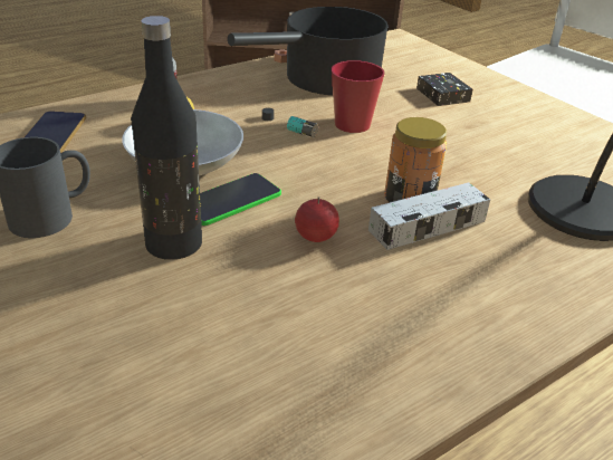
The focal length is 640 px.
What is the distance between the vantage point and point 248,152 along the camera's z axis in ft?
3.497

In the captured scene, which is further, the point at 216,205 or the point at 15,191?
the point at 216,205

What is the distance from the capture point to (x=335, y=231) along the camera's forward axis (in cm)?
86.3

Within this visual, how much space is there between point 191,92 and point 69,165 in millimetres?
331

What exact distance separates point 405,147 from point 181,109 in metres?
0.325

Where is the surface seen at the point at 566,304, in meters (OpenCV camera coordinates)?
(0.319, 0.091, 0.803)

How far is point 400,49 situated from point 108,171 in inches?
31.07

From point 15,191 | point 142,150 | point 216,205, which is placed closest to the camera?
point 142,150

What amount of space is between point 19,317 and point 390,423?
43.2cm

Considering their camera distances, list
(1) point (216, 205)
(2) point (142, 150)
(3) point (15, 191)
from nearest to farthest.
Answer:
1. (2) point (142, 150)
2. (3) point (15, 191)
3. (1) point (216, 205)

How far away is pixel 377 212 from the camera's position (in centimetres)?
87.1

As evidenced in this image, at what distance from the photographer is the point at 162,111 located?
0.715 m

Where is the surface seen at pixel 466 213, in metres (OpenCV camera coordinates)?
(0.223, -0.023, 0.906)

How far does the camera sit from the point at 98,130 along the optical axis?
43.44 inches

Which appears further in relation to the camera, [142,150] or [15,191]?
[15,191]

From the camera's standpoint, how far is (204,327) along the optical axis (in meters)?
0.736

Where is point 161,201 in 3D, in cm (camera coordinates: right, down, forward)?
(-17.7, -3.5, 77.6)

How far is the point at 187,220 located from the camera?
0.804 m

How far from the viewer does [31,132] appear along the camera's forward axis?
3.505 feet

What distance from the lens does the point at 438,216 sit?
2.887 feet

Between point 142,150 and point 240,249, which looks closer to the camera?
point 142,150

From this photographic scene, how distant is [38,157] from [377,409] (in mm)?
565

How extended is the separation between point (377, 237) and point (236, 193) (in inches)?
8.71
